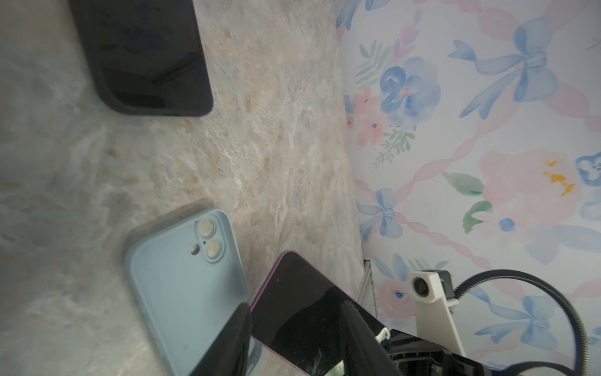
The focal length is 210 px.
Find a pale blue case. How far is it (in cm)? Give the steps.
Location: (191, 290)
Edge pixels: (144, 315), (243, 273)
Span in pixels = √((243 - 144)² + (315 - 273)²) = 108 px
Real span ≈ 8.3 cm
Distance from the camera = focal length · real span / span in pixels = 210 · 8.3 / 108 = 16.1 cm
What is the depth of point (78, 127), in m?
0.110
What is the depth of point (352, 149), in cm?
62.5
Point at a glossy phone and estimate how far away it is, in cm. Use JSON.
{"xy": [295, 308], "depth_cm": 18.0}
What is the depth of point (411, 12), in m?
0.486
